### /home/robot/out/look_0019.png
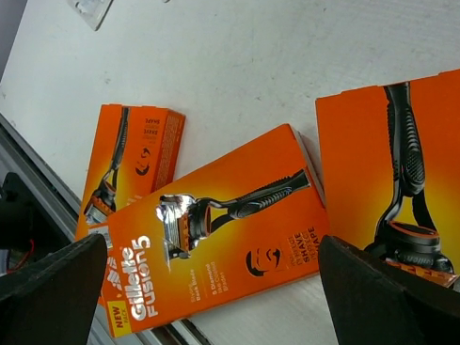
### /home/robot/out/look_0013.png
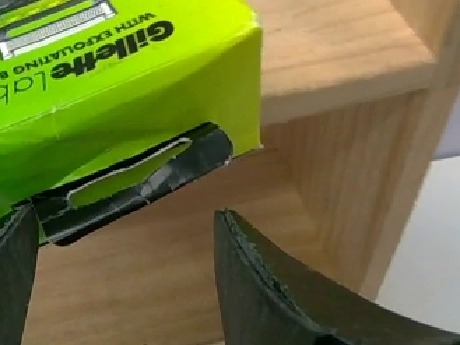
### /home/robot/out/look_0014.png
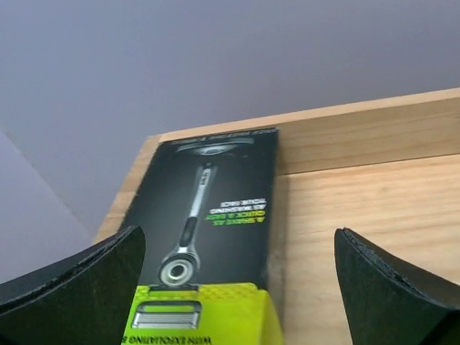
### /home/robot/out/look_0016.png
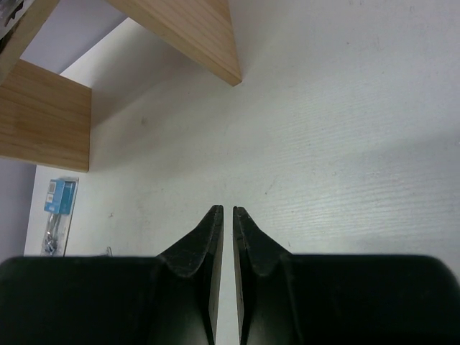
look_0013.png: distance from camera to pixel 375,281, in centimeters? around 34.9 centimeters
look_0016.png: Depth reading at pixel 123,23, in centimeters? around 59.6 centimeters
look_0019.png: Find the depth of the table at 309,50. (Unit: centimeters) around 28.4 centimeters
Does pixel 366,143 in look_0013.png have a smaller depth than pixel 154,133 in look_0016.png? yep
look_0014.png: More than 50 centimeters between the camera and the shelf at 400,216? nope
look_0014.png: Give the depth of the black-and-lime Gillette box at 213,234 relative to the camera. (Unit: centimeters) around 20.8 centimeters
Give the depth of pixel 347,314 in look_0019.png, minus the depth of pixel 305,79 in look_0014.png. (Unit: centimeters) -24.8 centimeters
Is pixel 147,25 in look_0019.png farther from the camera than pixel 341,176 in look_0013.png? yep
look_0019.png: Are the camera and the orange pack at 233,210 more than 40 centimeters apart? nope
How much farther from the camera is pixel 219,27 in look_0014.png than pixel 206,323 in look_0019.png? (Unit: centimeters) 4.9 centimeters
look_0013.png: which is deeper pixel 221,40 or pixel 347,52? pixel 347,52
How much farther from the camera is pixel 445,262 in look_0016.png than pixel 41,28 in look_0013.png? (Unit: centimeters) 6.0 centimeters
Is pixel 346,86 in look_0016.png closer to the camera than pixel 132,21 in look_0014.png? yep
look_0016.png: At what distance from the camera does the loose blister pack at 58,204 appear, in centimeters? around 58.0 centimeters
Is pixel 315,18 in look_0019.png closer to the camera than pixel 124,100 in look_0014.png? yep
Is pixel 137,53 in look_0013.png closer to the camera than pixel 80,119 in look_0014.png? yep
